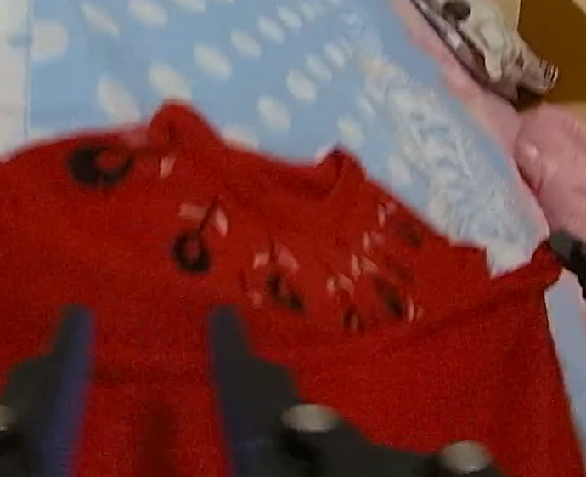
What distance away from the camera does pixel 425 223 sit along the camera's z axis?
0.373 metres

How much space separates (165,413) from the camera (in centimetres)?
15.8

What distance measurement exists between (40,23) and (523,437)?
0.357 meters

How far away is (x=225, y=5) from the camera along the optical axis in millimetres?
360

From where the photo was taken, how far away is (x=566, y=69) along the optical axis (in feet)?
3.558

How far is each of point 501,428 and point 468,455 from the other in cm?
24.2

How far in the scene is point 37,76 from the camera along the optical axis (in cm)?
19.3

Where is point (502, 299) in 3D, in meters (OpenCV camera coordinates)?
(0.146, 0.043, 0.337)

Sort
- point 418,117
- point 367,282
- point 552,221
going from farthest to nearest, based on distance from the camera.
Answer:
point 552,221, point 418,117, point 367,282

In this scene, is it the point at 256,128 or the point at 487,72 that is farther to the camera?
the point at 487,72

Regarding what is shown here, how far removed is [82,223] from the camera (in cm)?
16.6

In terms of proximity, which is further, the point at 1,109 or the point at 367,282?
the point at 367,282

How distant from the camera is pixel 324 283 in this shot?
247 millimetres

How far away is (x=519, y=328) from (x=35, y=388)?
327 millimetres

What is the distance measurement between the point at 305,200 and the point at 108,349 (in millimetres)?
149

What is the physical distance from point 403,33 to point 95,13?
59.7 centimetres

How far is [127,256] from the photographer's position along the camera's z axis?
0.169 metres

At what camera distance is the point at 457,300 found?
316 millimetres

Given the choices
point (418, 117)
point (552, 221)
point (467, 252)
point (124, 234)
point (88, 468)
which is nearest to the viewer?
point (88, 468)

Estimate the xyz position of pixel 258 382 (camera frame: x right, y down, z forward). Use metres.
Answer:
(-0.006, 0.028, 0.099)

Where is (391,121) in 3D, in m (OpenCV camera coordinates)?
(0.092, -0.102, 0.457)

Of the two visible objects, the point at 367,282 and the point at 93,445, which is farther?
the point at 367,282

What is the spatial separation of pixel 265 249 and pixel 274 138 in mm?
94
